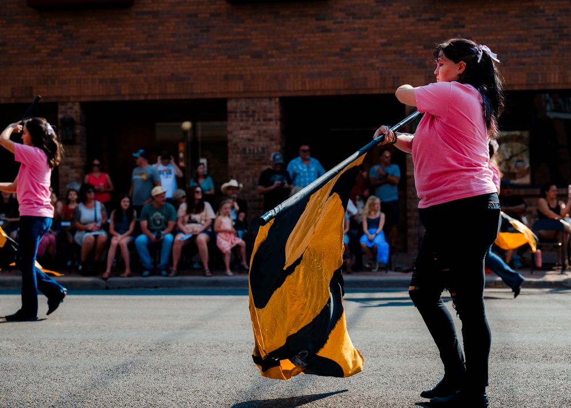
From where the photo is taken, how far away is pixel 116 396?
427 centimetres

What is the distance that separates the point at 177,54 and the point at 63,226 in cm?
456

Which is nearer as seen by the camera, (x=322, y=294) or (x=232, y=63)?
(x=322, y=294)

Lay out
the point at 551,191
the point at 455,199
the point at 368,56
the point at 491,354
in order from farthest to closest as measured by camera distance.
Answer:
the point at 368,56 → the point at 551,191 → the point at 491,354 → the point at 455,199

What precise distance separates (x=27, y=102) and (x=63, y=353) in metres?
11.3

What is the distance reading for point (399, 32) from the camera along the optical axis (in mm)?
14570

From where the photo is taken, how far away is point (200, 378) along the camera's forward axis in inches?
184

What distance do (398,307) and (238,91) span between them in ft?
26.1

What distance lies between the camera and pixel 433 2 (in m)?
14.5

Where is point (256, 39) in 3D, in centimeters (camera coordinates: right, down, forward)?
(-60, -344, 1488)

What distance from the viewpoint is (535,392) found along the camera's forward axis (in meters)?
4.26

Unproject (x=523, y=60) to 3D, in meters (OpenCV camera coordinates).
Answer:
(4.85, -2.93, 14.45)

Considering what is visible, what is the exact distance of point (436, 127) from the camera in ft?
12.7

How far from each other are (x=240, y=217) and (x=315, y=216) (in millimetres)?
8878

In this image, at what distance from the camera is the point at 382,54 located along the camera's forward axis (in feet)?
48.0

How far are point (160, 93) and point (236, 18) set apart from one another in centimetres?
226

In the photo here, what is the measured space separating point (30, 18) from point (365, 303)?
1073 centimetres

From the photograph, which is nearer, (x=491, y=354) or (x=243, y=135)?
(x=491, y=354)

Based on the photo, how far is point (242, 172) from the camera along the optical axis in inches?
588

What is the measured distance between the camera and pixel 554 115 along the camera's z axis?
1479cm

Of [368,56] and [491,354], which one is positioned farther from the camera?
[368,56]

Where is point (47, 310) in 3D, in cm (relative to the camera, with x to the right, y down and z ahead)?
(-267, 119, 794)

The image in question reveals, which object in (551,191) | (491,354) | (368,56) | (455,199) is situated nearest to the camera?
(455,199)
